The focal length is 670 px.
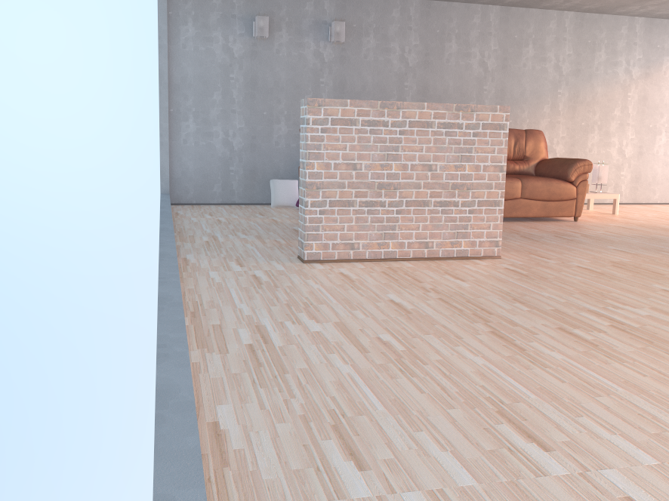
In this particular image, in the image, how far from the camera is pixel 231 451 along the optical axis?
1759mm

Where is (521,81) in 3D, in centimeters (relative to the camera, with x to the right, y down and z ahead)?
(237, -214, 846)

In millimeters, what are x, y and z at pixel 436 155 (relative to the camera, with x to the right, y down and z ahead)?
(684, -634, 4466)

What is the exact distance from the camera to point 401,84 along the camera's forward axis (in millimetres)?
8080

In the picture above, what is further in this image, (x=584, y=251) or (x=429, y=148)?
(x=584, y=251)

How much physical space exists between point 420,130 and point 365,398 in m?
2.65

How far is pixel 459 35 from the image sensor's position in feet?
26.8

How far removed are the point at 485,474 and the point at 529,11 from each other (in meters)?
7.83

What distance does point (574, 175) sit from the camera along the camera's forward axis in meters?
6.90

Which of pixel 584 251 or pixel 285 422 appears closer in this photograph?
pixel 285 422

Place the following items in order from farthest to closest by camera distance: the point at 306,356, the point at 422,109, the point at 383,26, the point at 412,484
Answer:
1. the point at 383,26
2. the point at 422,109
3. the point at 306,356
4. the point at 412,484

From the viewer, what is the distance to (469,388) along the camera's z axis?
2247 mm

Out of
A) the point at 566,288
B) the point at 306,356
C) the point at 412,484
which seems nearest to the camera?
the point at 412,484

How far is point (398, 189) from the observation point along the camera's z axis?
444cm

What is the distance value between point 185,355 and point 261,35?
19.7 feet

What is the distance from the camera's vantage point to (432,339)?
9.10ft

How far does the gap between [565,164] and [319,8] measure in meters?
3.28

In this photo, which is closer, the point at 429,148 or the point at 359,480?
the point at 359,480

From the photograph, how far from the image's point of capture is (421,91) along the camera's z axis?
8.16m

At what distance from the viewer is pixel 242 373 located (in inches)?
91.9

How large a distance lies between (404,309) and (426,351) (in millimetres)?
632

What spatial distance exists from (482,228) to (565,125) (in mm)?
4780

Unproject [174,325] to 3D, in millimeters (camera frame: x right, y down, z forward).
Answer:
(-571, 268, 2400)
